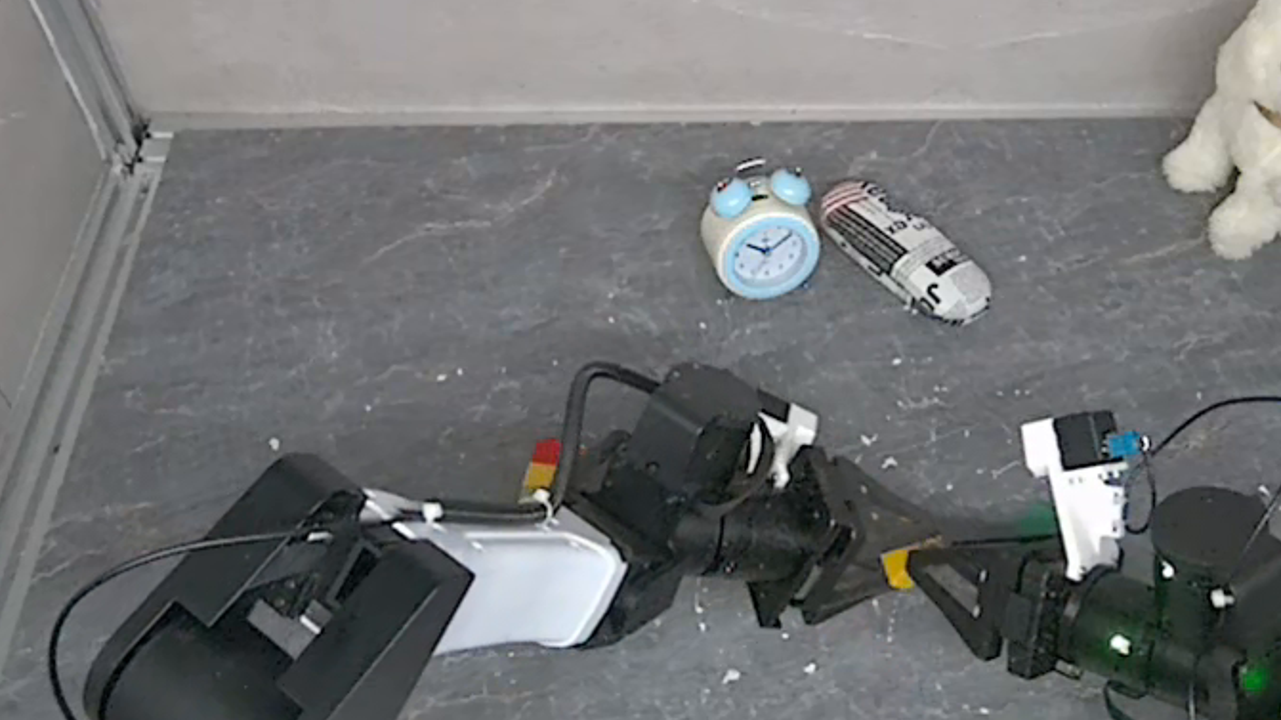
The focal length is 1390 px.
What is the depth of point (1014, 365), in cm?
107.0
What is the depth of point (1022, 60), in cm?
121.9
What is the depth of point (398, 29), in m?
1.186
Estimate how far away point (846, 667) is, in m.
0.918
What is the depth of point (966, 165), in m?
1.205
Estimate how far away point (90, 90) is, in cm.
120.9
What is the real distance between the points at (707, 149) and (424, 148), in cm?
24.7
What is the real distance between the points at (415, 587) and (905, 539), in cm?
40.2
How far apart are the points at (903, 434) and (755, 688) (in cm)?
22.4
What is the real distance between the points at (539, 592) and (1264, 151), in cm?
71.6
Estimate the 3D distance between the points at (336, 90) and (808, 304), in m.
0.474
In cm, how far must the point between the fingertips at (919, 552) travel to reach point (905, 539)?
4.7
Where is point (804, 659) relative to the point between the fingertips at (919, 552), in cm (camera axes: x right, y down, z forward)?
-7.0, 7.9, 3.6
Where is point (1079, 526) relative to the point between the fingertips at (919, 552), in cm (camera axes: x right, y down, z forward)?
7.6, -3.7, -10.0
